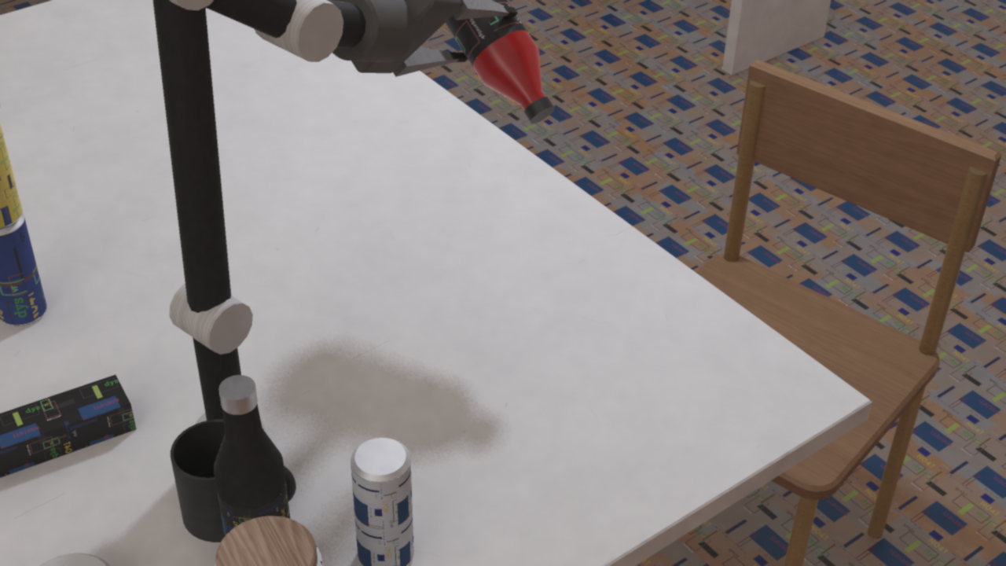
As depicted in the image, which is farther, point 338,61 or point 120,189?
point 338,61

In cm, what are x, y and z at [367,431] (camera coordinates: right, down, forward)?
(-14.0, 15.3, 141.5)

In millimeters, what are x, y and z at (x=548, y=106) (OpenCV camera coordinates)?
(46, -181, 1404)

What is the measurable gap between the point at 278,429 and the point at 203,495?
17.0cm

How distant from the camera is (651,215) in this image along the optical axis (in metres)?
3.317

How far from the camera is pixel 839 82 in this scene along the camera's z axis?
150.19 inches

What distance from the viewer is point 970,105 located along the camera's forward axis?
12.247 feet

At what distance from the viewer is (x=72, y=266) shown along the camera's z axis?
1.617m

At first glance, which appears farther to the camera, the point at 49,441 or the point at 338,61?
the point at 338,61

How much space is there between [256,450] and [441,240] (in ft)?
1.844

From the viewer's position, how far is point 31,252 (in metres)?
1.497

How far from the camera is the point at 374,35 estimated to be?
3.981ft

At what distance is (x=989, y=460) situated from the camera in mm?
2701

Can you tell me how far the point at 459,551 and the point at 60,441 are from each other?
0.420 m

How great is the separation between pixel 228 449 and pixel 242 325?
0.156m

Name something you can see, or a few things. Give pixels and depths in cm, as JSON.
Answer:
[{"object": "bottle", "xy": [247, 460], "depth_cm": 115.6}]

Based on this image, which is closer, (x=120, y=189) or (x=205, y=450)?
(x=205, y=450)

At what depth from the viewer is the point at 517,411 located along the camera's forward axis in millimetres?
1441
